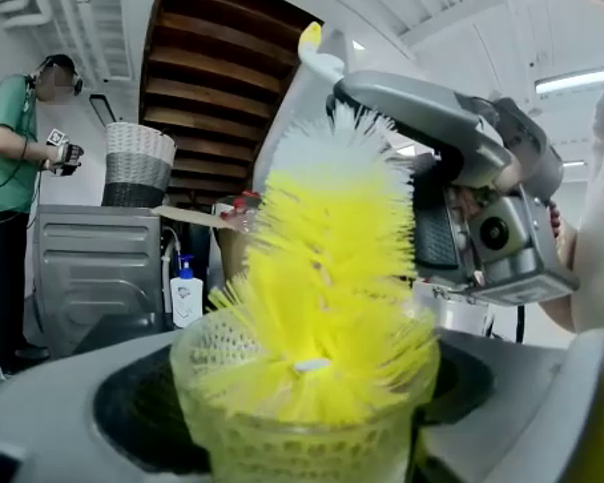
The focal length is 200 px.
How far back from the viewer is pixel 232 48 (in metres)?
1.169

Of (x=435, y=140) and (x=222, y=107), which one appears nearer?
(x=435, y=140)

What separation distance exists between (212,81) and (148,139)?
1.134 meters

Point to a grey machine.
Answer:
(97, 266)

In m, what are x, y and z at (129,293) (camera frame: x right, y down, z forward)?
(-0.623, 0.199, 0.587)

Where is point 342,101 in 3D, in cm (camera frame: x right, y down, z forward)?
(2.4, -7.9, 9.8)

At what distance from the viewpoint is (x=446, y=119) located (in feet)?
0.271

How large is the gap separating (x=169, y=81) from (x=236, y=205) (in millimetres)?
1461

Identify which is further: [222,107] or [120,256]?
[222,107]

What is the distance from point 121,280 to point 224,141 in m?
1.920

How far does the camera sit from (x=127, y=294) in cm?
58.1

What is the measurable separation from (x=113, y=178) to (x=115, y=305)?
56.8 cm

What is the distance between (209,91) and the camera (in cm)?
144.6

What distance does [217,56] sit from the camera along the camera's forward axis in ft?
4.032

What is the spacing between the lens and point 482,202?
11.7 centimetres

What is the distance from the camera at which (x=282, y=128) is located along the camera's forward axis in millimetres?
1871

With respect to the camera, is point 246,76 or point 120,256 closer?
point 120,256

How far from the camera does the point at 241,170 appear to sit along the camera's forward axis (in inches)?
94.52
